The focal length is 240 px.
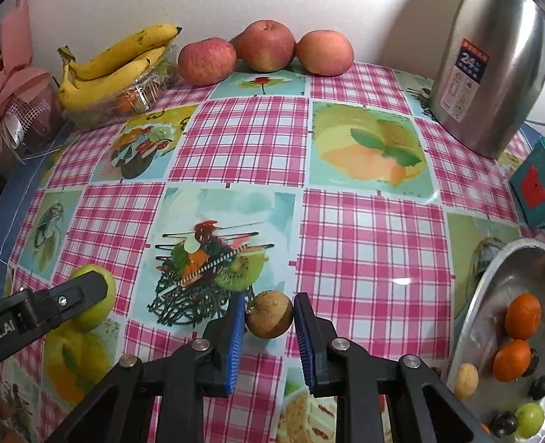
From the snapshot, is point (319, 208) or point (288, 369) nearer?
point (288, 369)

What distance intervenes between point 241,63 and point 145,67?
0.449 feet

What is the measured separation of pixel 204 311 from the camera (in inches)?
5.95

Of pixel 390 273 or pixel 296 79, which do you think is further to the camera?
pixel 296 79

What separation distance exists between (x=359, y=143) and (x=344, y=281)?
12.8 centimetres

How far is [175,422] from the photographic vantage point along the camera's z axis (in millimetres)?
38

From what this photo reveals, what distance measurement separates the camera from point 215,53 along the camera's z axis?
240mm

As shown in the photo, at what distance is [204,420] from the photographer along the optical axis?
0.374ft

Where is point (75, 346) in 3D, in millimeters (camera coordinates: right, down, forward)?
(-180, 110, 138)

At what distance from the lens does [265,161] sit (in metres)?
0.201

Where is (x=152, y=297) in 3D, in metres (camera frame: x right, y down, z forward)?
(-0.091, 0.056, 0.158)

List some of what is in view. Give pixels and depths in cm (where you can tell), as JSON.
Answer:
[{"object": "flask", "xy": [489, 61]}, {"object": "steel bowl", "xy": [501, 282]}, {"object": "bananas", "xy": [116, 64], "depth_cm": 23.7}]

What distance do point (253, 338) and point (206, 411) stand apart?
6.4 cm

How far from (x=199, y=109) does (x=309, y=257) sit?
0.692ft

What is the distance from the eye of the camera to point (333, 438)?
0.103 m

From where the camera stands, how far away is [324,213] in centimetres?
17.5

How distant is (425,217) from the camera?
0.544 feet

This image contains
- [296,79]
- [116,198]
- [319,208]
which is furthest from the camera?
[296,79]
